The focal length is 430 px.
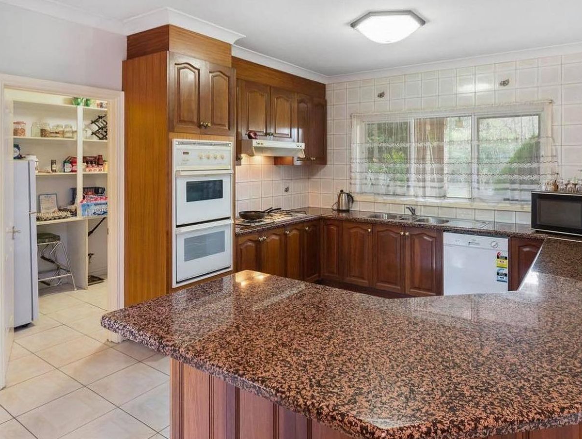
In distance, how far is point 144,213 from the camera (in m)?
3.17

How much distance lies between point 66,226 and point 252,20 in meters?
3.34

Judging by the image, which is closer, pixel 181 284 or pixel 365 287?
pixel 181 284

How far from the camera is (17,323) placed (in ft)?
12.0

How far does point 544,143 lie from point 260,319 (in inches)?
136

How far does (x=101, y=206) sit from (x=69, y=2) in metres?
2.67

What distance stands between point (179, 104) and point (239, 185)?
1.41m

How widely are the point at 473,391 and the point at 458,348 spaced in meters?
0.23

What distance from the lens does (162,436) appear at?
2.20 meters

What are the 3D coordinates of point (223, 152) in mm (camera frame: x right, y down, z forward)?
(-517, -516, 3390)

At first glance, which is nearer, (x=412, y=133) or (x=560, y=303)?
(x=560, y=303)

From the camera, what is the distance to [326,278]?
4.59 meters

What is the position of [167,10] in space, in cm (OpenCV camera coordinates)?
(-80, -136, 289)

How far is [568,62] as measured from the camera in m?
3.58

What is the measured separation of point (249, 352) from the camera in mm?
1094

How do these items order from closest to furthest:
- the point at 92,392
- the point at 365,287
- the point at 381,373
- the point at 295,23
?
1. the point at 381,373
2. the point at 92,392
3. the point at 295,23
4. the point at 365,287

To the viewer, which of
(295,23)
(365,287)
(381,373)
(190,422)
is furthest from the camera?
(365,287)

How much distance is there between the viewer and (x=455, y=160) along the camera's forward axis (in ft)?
13.9

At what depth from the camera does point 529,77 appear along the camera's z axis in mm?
3767

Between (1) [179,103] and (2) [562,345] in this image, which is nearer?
(2) [562,345]

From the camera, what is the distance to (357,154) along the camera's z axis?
4.84 m

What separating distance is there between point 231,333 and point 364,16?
8.10ft

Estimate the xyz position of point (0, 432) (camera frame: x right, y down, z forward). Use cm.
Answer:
(-147, 108, 225)
